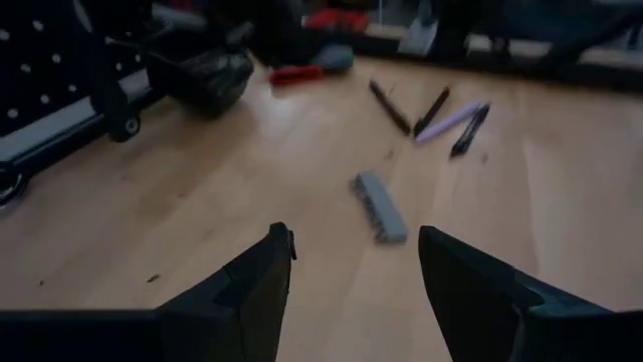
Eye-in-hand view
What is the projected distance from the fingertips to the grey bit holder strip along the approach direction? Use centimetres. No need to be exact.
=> About 15cm.
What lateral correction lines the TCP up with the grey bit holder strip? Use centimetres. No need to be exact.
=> 4cm to the right.
